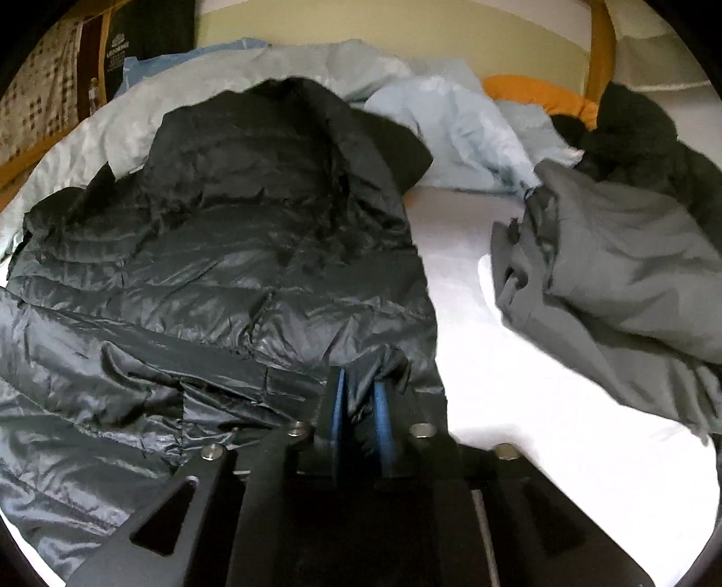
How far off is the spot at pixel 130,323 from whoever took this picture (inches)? 5.6 inches
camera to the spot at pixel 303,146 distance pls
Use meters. 0.251 meters
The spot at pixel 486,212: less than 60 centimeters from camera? Yep
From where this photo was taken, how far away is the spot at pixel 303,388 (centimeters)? 13.1 centimeters
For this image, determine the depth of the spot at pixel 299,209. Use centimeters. 22.9 centimeters
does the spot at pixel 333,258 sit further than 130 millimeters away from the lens Yep
